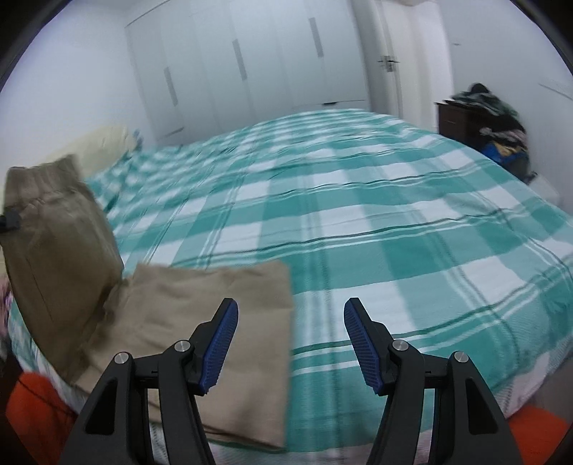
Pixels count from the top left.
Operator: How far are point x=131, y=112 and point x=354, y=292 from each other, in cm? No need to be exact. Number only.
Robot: 249
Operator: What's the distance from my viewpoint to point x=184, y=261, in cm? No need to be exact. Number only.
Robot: 34
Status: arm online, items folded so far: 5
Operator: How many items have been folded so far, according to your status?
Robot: The status says 5 items have been folded so far.
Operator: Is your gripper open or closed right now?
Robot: It is open.
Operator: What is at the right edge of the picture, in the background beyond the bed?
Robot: It is a dark box or basket with clothes piled in it.
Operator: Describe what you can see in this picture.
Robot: A pair of tan pants lies partly lifted on a bed with a teal and white plaid cover, with tall pale wardrobe doors and a dark box of clothes in the background.
